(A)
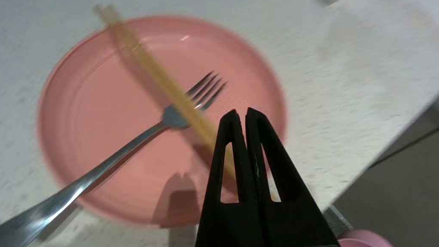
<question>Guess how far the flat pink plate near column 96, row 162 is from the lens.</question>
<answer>219 millimetres.</answer>
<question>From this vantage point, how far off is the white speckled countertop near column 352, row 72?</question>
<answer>320 millimetres.</answer>
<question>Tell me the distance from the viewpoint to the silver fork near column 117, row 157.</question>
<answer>208 millimetres.</answer>
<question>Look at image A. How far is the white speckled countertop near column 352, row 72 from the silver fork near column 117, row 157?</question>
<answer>270 millimetres.</answer>
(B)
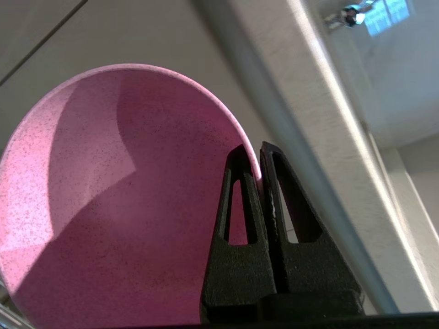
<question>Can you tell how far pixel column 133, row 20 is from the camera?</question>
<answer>283 millimetres.</answer>
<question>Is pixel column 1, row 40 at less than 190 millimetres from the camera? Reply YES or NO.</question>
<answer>NO.</answer>
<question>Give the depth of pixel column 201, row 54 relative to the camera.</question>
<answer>287 millimetres.</answer>
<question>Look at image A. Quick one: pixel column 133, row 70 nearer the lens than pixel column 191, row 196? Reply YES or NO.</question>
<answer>NO.</answer>
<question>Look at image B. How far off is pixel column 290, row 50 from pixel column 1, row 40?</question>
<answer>302 millimetres.</answer>
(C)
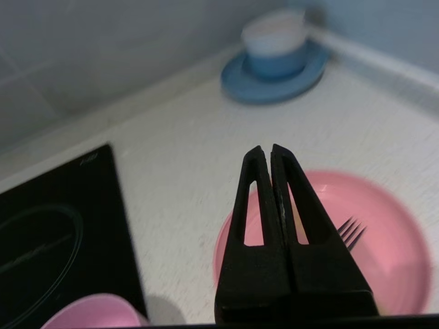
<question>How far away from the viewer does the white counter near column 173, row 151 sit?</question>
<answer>503 millimetres.</answer>
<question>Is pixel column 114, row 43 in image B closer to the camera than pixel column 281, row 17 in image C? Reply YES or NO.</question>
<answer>YES.</answer>
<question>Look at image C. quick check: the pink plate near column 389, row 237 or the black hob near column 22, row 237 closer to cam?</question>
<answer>The pink plate.</answer>
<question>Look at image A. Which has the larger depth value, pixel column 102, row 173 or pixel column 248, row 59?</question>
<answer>Pixel column 248, row 59.</answer>
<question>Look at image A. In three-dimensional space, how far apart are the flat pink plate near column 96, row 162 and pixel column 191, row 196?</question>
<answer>81 millimetres.</answer>
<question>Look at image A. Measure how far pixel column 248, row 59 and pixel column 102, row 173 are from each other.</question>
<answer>165 millimetres.</answer>
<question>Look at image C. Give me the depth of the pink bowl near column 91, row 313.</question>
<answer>280 millimetres.</answer>
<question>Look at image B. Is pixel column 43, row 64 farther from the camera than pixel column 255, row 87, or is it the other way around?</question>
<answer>Pixel column 43, row 64.</answer>
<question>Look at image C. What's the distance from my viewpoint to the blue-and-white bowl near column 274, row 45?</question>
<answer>519 millimetres.</answer>
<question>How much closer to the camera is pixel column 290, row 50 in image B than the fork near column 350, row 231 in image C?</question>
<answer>64 millimetres.</answer>
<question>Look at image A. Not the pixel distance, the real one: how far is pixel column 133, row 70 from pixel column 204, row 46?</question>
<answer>73 millimetres.</answer>
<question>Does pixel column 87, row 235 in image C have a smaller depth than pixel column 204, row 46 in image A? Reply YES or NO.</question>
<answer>NO.</answer>
